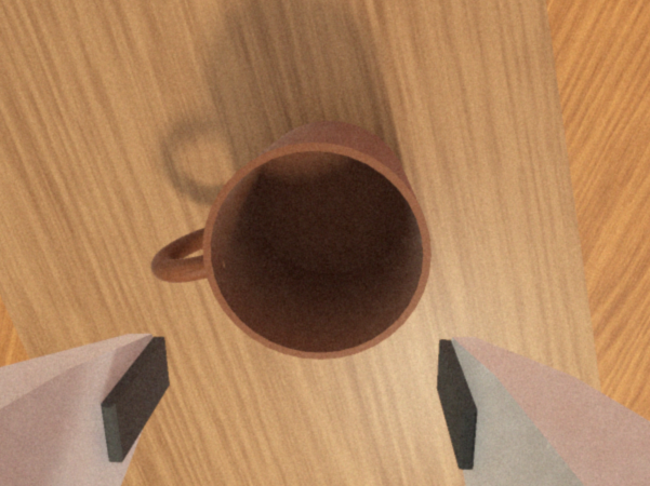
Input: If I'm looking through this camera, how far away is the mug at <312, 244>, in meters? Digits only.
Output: 0.294
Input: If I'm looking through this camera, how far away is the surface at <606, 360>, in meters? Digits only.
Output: 0.309
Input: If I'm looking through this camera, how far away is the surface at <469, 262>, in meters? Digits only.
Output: 0.296
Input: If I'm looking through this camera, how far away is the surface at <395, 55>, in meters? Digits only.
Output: 0.266
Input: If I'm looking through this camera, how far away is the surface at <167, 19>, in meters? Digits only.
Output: 0.268
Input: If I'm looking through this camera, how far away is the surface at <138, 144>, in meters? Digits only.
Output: 0.288
